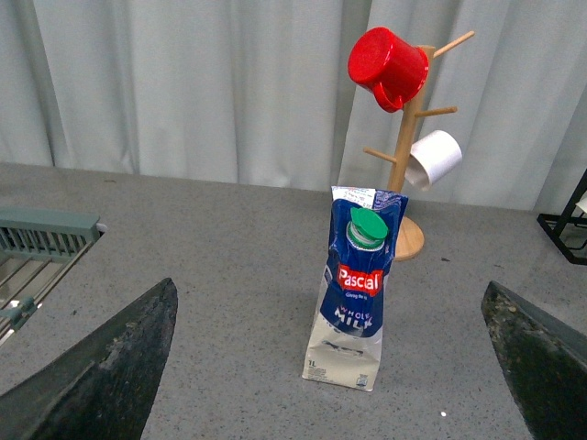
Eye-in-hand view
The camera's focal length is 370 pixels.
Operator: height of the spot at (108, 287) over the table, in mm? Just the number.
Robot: 0
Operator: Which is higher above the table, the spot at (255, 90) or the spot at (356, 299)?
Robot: spot at (255, 90)
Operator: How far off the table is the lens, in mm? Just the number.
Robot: 345
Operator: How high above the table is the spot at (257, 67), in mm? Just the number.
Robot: 222
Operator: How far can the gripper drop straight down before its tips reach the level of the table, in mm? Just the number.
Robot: 274
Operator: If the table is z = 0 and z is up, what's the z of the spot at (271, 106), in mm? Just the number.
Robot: 159
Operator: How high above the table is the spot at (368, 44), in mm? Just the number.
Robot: 291
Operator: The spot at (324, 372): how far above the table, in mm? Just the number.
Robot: 19
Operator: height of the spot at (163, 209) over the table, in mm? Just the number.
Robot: 0
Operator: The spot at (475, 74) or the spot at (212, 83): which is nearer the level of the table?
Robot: spot at (212, 83)
